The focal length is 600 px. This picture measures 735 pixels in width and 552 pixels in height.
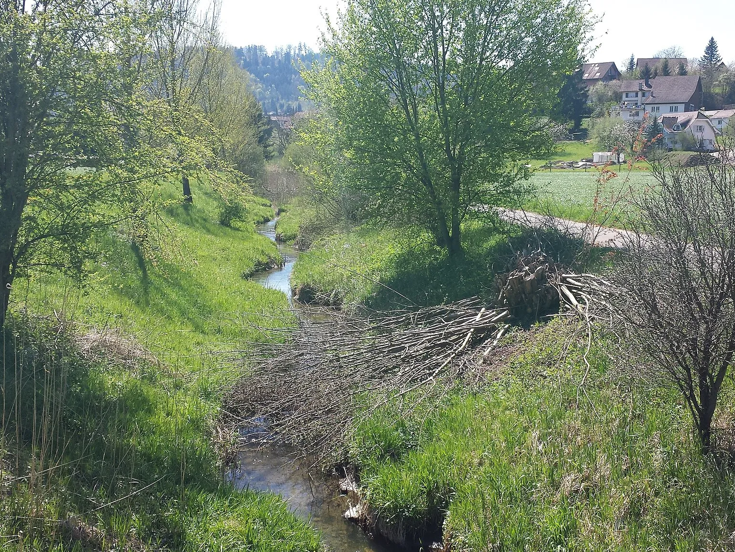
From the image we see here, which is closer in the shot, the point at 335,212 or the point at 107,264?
the point at 107,264

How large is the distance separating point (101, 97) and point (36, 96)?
796 mm

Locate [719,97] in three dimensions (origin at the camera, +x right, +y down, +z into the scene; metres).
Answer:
(43.18, -21.87, 71.88)

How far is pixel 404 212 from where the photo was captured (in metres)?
16.0

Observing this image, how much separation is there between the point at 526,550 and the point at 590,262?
781 cm

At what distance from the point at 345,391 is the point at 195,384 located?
255 centimetres

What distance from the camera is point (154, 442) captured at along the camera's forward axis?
7526 mm

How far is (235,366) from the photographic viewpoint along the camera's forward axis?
10.5 meters

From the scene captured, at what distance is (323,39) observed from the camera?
51.2 ft

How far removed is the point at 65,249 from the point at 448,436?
6.22 metres

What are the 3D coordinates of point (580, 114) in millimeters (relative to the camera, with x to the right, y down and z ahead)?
(22219, -16857, 61877)

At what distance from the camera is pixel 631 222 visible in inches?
237

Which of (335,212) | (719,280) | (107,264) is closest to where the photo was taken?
(719,280)

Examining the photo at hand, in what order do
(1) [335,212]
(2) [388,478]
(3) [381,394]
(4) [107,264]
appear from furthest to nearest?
(1) [335,212] → (4) [107,264] → (3) [381,394] → (2) [388,478]

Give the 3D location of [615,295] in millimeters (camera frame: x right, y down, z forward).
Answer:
(3093, 242, 7378)

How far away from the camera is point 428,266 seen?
51.4 ft

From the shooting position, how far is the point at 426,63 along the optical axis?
1481 cm

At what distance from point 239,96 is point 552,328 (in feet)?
92.4

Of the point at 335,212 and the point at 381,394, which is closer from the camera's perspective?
the point at 381,394

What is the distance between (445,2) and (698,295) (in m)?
10.8

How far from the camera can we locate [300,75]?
56.9ft

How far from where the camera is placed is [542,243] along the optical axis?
1338cm
